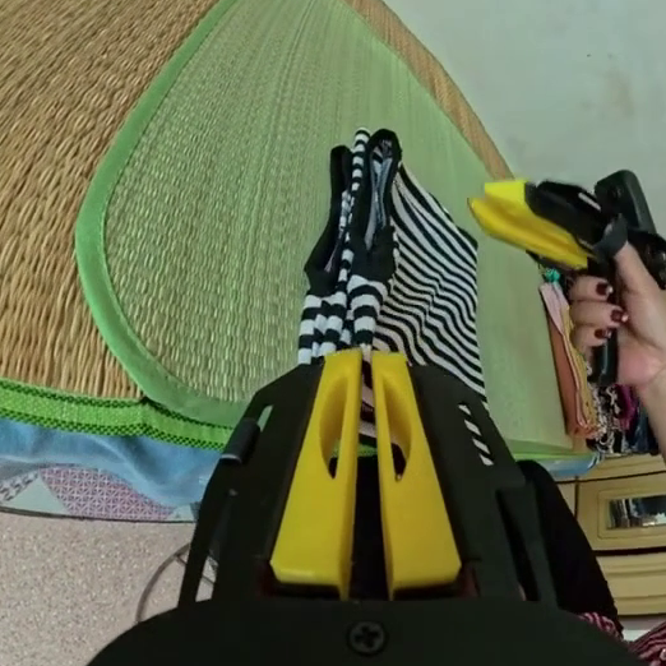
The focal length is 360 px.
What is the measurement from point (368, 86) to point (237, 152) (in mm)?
372

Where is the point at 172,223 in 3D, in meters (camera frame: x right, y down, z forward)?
(-0.107, -0.073, 0.221)

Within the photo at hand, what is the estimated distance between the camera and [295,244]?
11.90 inches

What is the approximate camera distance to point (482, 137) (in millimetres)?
1035

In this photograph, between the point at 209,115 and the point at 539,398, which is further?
the point at 539,398

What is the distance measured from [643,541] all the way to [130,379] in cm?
218.5

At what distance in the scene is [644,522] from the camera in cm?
121.3

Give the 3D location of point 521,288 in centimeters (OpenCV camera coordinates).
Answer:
(49.8, -12.6, 86.6)

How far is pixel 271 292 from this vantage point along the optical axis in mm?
267

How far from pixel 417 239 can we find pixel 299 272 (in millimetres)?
212

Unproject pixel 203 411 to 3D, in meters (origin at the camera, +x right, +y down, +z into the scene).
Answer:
(-0.076, 0.044, 0.199)

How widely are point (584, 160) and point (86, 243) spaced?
5.367 ft

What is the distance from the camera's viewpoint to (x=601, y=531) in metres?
1.353

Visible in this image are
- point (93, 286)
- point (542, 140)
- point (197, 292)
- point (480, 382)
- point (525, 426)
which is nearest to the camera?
point (93, 286)

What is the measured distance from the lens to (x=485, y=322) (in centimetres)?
59.0

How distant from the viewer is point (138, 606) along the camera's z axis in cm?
57.2

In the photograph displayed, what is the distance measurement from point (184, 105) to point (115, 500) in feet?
2.413

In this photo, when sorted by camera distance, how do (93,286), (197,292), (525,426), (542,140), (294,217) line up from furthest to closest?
(542,140) > (525,426) > (294,217) > (197,292) > (93,286)

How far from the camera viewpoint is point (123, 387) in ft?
0.561

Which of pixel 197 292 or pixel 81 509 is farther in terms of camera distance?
pixel 81 509

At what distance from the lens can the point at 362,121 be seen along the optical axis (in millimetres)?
472

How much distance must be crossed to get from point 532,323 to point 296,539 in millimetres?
975

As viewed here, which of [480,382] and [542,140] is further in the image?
[542,140]
